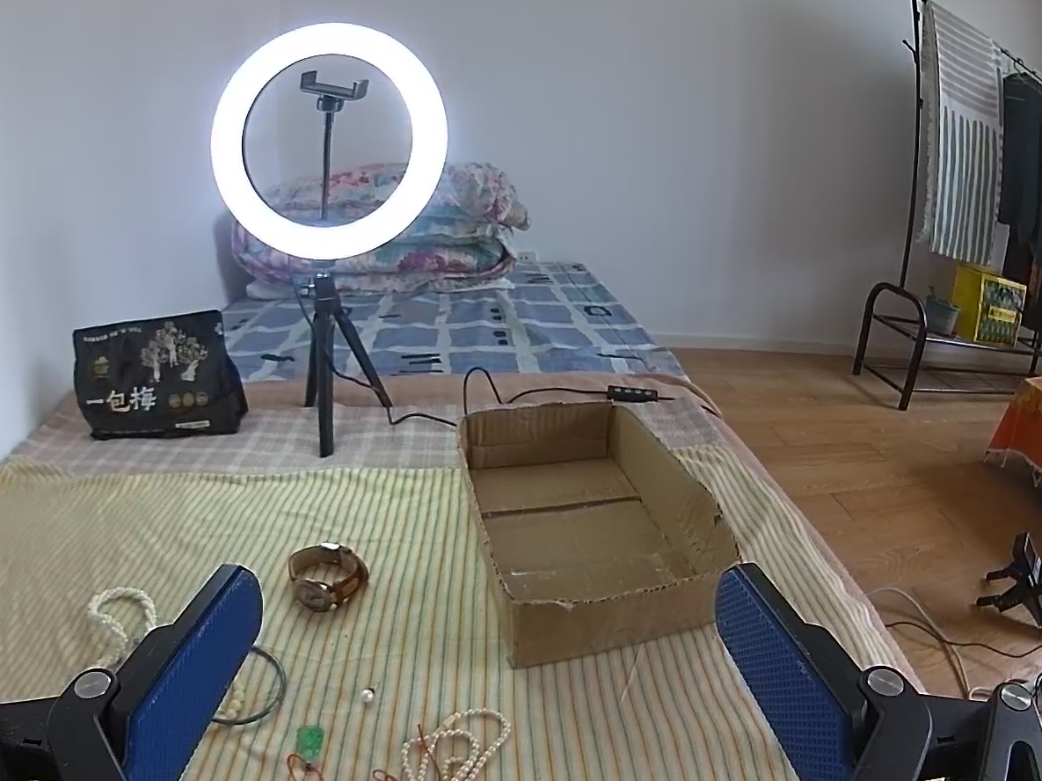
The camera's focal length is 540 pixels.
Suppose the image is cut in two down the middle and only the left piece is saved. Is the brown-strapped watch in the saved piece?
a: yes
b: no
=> a: yes
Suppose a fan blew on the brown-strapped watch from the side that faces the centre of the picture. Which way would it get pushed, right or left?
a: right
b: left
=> b: left
